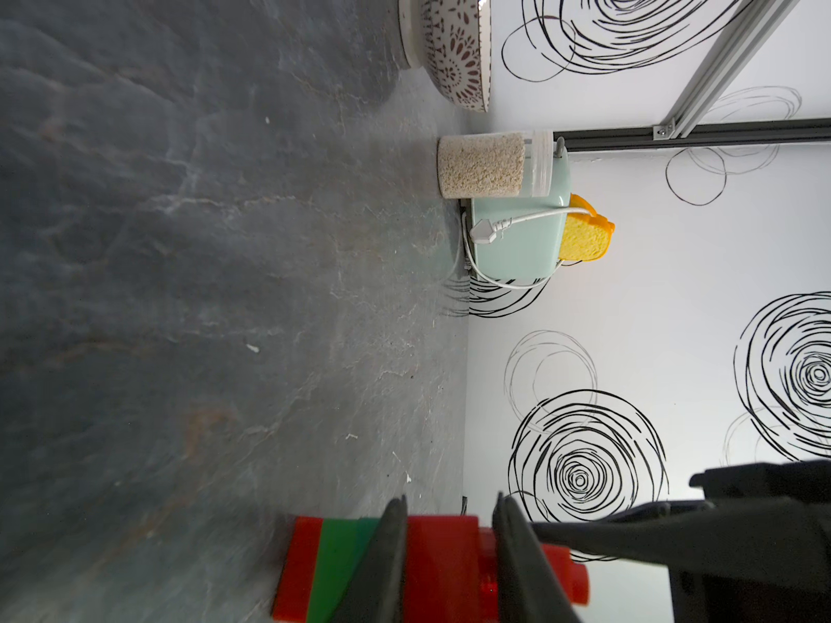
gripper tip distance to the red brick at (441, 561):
1 centimeter
